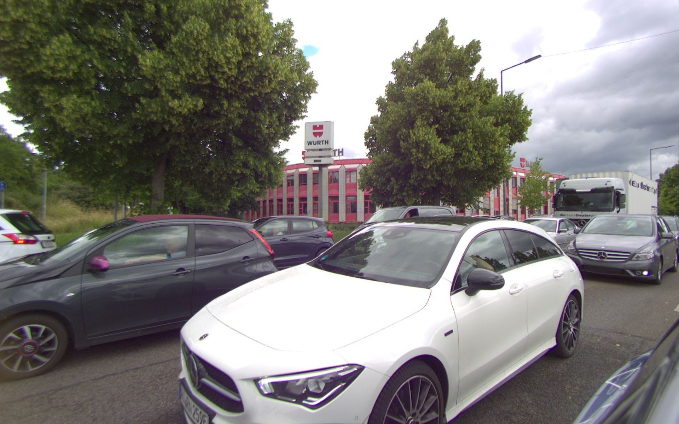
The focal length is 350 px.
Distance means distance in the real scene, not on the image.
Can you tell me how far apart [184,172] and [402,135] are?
34.2ft

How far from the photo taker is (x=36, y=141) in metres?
10.4

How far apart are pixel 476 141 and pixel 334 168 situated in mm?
24876

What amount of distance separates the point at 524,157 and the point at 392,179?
38.3 metres

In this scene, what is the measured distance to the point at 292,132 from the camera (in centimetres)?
1242

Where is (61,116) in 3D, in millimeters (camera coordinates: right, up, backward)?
(-6642, 2135, -8518)

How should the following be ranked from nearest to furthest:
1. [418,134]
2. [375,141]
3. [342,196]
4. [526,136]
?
[418,134] → [526,136] → [375,141] → [342,196]

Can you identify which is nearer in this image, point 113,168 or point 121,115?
point 121,115

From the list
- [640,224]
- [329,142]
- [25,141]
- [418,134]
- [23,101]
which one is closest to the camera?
[640,224]

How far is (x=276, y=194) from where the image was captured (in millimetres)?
45991

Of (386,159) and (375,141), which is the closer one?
(386,159)

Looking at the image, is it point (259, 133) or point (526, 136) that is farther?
point (526, 136)

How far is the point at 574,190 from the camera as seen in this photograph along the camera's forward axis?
17.2m

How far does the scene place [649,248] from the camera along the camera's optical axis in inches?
299

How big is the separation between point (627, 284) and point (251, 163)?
34.0 ft

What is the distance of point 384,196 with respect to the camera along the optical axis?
20389 millimetres

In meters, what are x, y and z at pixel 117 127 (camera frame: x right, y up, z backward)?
(-6.02, 2.14, -9.74)

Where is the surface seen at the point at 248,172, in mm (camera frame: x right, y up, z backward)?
(-2905, 1155, -11852)

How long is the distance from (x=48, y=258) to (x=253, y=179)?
8282 mm

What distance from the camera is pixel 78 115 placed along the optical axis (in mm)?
8822

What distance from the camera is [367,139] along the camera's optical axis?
75.1ft

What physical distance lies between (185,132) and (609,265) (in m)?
11.6

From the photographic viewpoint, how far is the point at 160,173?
12.1 meters
